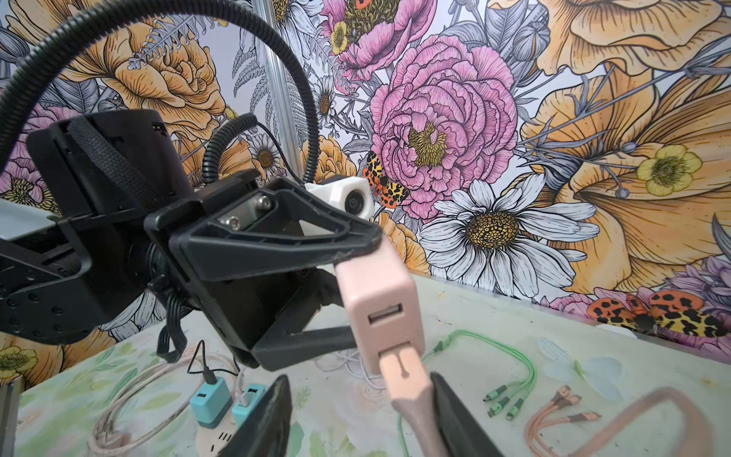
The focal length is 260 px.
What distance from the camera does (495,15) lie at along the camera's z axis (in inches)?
17.50

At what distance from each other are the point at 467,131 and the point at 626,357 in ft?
1.453

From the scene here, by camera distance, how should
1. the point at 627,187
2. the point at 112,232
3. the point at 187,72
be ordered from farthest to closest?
the point at 187,72 > the point at 627,187 > the point at 112,232

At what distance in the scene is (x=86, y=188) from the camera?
0.151 metres

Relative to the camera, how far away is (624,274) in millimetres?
440

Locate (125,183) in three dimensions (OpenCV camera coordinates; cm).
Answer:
(-13.4, -3.0, 14.7)

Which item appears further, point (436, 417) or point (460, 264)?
point (460, 264)

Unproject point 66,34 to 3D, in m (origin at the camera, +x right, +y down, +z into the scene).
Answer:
(-0.100, -0.065, 0.087)

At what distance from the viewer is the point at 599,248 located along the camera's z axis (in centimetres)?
44.9

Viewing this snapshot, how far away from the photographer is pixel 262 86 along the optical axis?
81.6 centimetres

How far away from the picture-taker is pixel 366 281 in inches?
3.61

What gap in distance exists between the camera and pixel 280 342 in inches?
5.45

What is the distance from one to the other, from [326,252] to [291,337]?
0.204ft

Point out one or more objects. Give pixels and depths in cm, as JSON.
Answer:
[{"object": "pink-brown plug", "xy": [376, 301], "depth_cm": 8.8}, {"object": "connector", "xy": [404, 376], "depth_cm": 8.8}]

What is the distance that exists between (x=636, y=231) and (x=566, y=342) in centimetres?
20.0

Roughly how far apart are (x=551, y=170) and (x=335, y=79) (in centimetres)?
56.7

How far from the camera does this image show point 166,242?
0.394 ft

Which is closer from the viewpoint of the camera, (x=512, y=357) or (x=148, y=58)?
(x=512, y=357)
